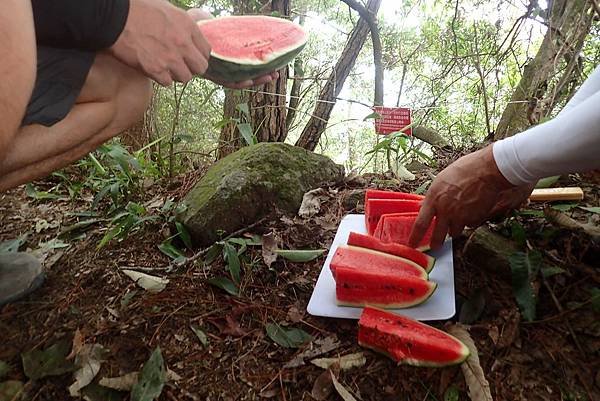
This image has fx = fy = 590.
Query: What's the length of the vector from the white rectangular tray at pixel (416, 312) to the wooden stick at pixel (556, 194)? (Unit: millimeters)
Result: 458 millimeters
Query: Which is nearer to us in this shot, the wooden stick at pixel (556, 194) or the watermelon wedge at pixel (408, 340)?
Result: the watermelon wedge
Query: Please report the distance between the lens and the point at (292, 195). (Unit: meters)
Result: 1.425 meters
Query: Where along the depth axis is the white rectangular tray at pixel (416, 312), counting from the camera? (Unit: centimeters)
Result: 102.9 centimeters
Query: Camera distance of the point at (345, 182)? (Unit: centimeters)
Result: 162.0 centimeters
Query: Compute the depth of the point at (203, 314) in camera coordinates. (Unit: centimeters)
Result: 110.1 centimeters
